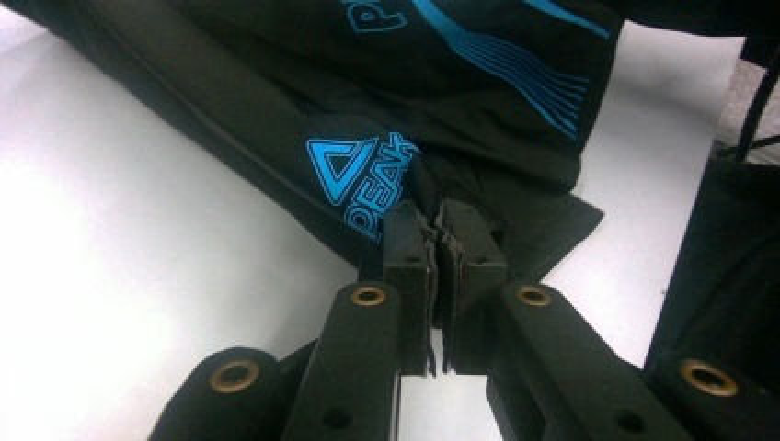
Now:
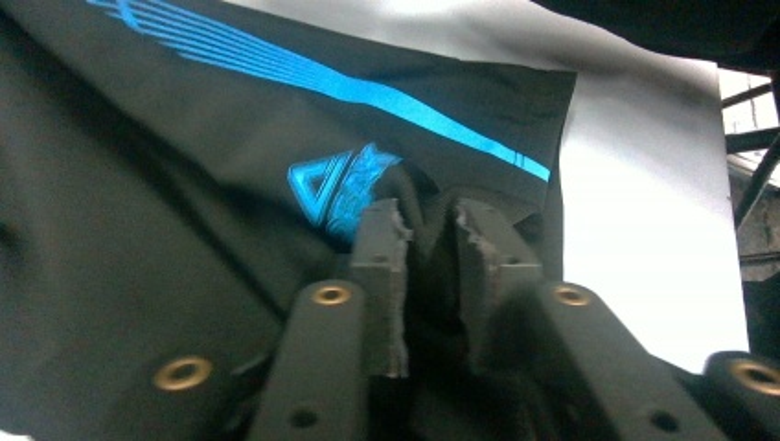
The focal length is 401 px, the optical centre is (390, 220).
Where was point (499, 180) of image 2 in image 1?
[579, 36]
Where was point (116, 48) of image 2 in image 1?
out of view
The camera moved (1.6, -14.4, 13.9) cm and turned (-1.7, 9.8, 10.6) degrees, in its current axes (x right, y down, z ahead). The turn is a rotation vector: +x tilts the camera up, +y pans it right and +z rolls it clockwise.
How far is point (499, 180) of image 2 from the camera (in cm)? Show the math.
In image 1: (579, 36)
Lens distortion: small
With the camera's turn undone = (579, 36) rotated by (1.7, -9.8, -10.6) degrees = (468, 8)
Parallax in y = 8 - 180 = -172 px
Pixels from centre = 8 - 220 = -212 px
Depth = (focal length * move down - pixels from centre * move ahead) / parallax = (401 * (-14.4) - (-212) * 13.9) / (-172) = (-5774.4 - (-2946.8)) / (-172) = -2827.6 / (-172) = 16.4 cm
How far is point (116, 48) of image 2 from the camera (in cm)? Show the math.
In image 1: out of view, so can't triangulate
Estimated depth ≈ 16.6 cm
